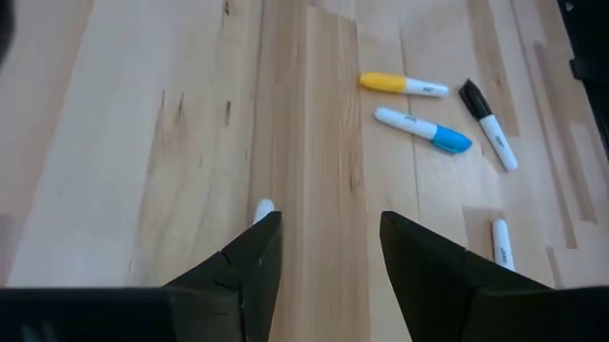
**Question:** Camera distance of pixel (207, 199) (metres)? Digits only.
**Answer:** 0.167

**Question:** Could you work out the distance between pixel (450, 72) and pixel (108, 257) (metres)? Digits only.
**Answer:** 0.294

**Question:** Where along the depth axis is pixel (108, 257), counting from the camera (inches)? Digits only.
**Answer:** 5.6

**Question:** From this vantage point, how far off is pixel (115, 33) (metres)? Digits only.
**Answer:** 0.175

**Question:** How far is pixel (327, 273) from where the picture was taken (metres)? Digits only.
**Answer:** 0.180

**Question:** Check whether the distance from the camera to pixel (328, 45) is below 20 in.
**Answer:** yep

